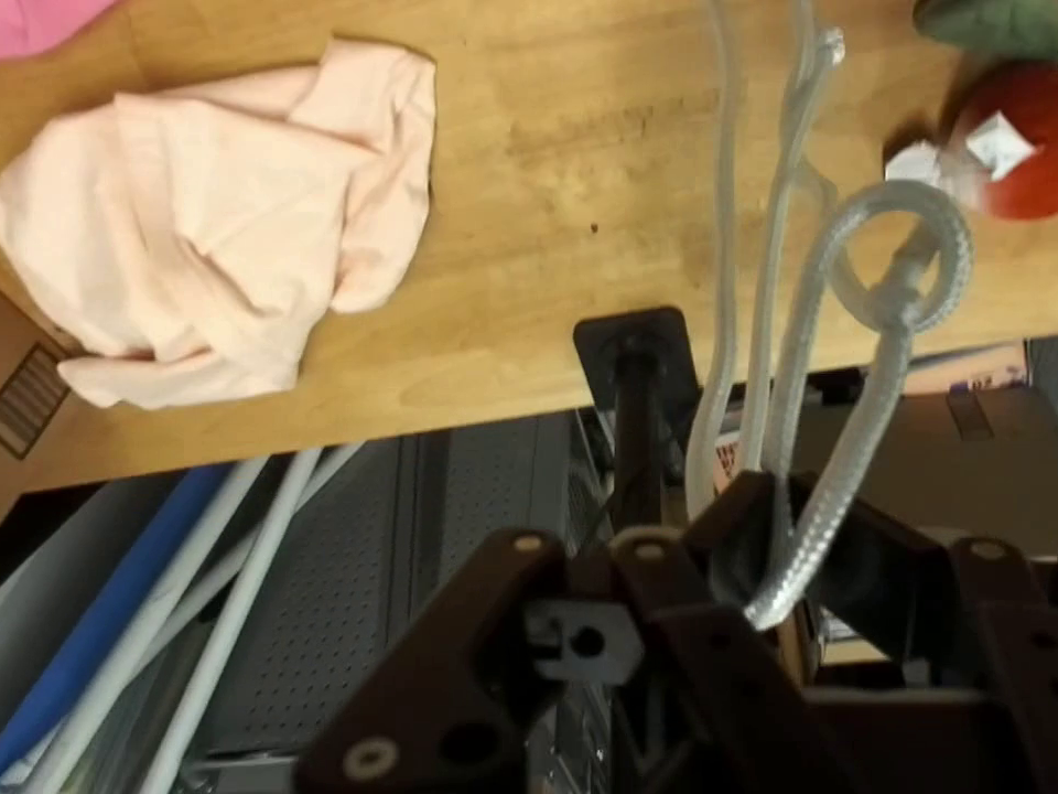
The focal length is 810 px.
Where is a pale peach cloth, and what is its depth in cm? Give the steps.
Location: (205, 226)
Edges: (26, 287), (429, 183)
Size in pixels = sqrt((429 - 26)**2 + (287 - 183)**2) = 416 px
Physical size ~ 24.6 cm
Distance from the camera = focal length * physical size / size in pixels = 810 * 24.6 / 416 = 47.9 cm
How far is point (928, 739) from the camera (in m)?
0.09
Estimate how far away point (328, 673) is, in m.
1.12
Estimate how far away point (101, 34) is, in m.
0.42
